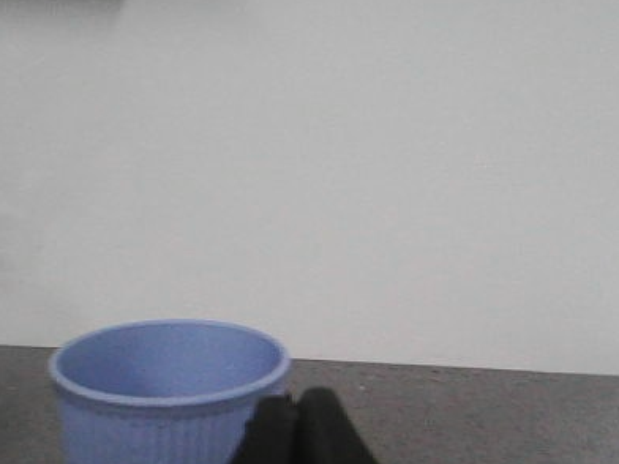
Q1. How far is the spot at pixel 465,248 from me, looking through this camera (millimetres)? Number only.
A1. 559

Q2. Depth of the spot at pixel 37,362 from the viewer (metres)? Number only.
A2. 0.554

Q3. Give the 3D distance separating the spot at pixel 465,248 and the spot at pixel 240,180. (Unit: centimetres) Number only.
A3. 16.9

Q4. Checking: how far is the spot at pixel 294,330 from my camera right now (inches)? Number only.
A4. 22.8

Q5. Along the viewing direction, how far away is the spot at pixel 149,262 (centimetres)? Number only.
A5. 57.5

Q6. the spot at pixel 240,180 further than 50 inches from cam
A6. no

